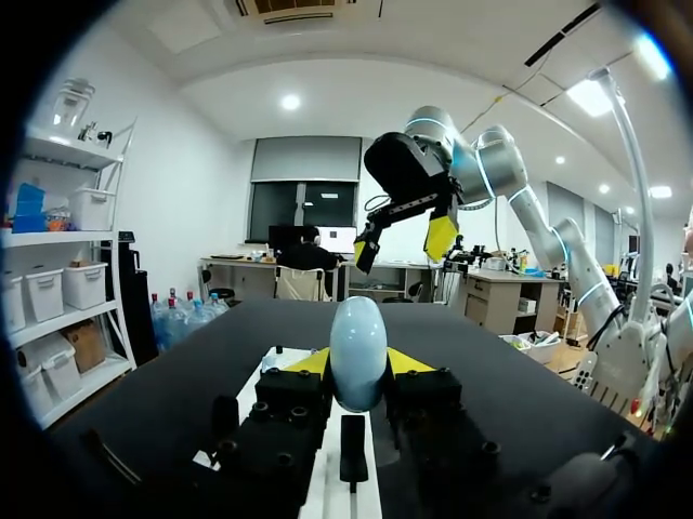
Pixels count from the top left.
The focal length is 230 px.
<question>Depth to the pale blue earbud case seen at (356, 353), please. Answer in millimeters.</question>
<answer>It's 89mm away.</answer>
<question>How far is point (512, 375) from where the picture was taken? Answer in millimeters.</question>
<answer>I'd estimate 275mm.</answer>
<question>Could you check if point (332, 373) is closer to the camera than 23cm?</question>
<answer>yep</answer>
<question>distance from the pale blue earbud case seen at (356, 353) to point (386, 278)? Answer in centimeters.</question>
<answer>About 263.5cm.</answer>
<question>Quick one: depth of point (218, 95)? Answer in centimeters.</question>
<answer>About 155.3cm from the camera.</answer>
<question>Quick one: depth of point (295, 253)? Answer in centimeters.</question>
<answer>Close to 190.5cm.</answer>
